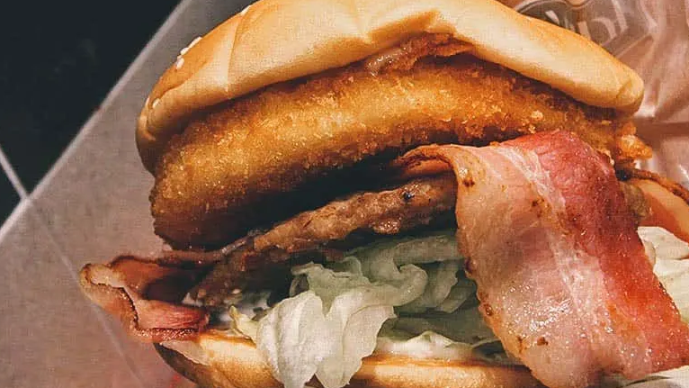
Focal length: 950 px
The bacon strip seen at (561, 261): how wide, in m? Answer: Roughly 0.035 metres.
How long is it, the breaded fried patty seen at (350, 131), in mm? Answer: Roughly 100 millimetres.
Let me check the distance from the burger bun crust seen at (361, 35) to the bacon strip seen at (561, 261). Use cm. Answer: Roughly 6.0 centimetres.
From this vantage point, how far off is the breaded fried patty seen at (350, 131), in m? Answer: Roughly 0.192 metres.
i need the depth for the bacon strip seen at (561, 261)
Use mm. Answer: Roughly 187 millimetres.
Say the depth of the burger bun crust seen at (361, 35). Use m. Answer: Roughly 0.189 metres.
